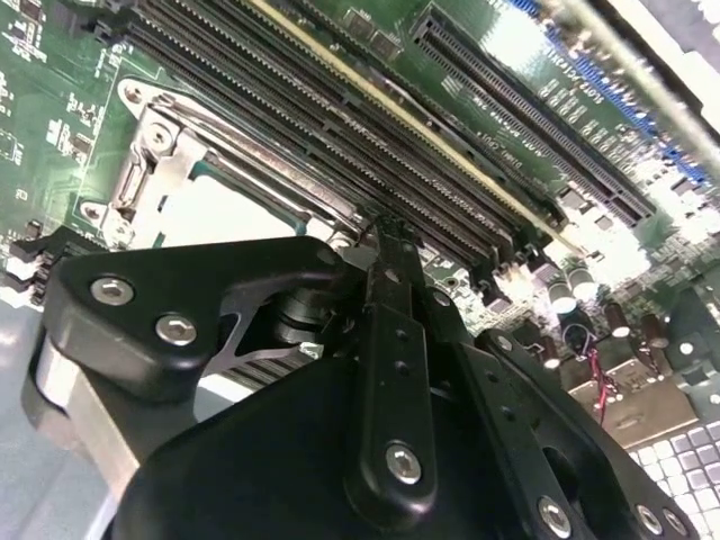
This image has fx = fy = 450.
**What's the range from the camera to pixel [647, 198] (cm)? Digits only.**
13.4

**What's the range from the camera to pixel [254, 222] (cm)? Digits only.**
15.4

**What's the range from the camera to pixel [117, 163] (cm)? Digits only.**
15.4

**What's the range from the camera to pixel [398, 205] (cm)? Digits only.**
15.1

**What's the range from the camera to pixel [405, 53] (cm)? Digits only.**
12.1

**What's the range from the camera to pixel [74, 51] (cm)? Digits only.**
13.1

